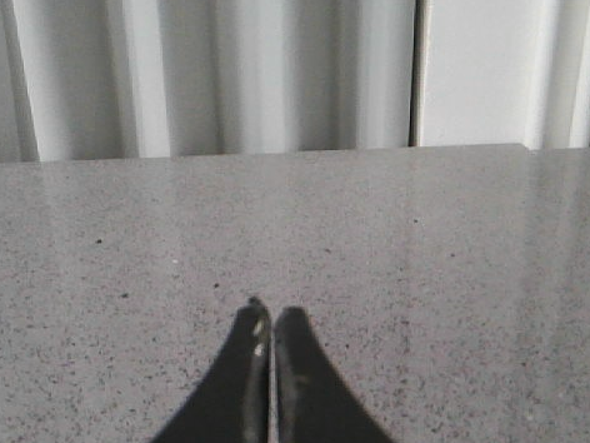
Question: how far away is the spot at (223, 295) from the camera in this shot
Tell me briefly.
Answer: Relative to the camera, the spot at (223, 295) sits at a depth of 15.8 in.

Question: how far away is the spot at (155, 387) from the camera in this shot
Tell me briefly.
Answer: Relative to the camera, the spot at (155, 387) sits at a depth of 12.6 in.

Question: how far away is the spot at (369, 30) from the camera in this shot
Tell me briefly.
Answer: Relative to the camera, the spot at (369, 30) sits at a depth of 25.0 in.

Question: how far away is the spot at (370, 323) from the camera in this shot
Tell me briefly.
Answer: Relative to the camera, the spot at (370, 323) sits at a depth of 14.6 in.

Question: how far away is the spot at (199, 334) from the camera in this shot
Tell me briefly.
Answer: Relative to the camera, the spot at (199, 334) sits at a depth of 14.3 in.

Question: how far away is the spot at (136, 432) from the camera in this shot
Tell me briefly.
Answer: Relative to the camera, the spot at (136, 432) sits at a depth of 11.5 in.

